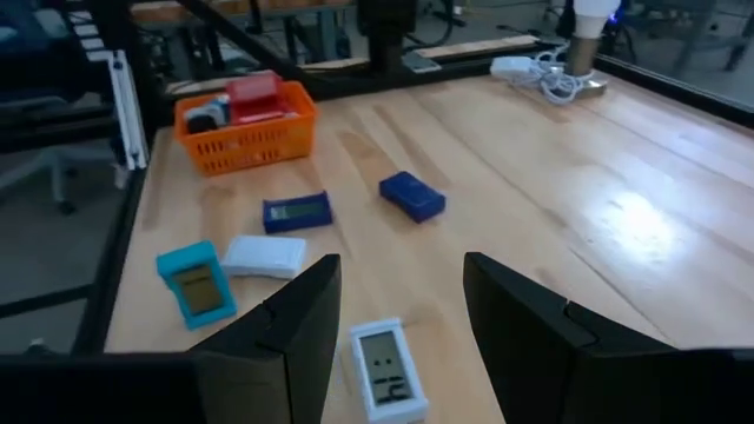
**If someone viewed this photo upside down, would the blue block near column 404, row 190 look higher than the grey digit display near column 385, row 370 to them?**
no

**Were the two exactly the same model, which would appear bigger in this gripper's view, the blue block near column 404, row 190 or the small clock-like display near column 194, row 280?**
the small clock-like display

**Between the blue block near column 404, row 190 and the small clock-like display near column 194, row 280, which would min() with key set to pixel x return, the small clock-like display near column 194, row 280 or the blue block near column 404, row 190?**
the small clock-like display

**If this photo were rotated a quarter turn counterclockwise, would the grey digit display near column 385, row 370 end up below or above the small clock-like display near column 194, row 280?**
above

